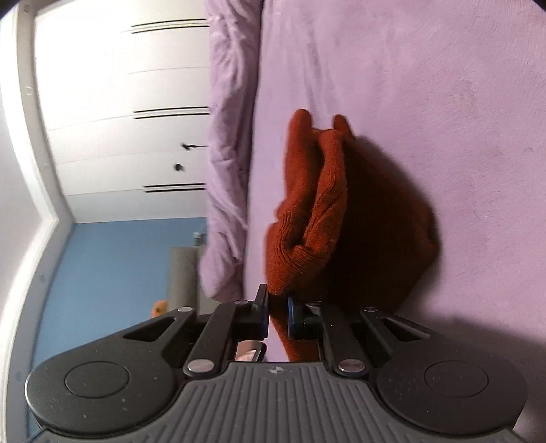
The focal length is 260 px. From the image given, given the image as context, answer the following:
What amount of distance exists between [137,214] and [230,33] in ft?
7.97

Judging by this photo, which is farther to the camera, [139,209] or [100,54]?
[139,209]

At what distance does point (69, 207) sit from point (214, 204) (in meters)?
2.43

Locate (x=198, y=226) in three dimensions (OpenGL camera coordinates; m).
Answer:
(-0.799, -0.050, -2.670)

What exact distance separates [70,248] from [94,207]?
1.810 feet

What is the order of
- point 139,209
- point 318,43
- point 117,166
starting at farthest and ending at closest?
point 139,209, point 117,166, point 318,43

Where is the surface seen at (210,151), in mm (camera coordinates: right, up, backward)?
(-236, 267, -925)

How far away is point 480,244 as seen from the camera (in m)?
0.09

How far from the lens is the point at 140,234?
8.140 feet

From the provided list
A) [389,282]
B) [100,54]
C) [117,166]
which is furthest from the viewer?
[117,166]

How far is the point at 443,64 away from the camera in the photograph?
9.8 centimetres

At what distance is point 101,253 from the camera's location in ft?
7.25

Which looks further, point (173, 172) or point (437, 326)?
point (173, 172)

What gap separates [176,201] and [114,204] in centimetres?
73.2

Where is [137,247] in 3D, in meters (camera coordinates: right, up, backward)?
(-1.389, -0.250, -2.355)

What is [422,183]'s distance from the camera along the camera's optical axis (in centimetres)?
13.3

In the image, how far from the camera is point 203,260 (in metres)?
1.43

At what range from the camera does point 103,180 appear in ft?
7.21

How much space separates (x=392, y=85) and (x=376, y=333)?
0.535 feet

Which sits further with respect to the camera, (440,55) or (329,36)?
(329,36)

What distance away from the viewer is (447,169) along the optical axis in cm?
11.3

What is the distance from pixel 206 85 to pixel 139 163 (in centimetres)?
97.7

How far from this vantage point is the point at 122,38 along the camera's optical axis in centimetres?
138.8
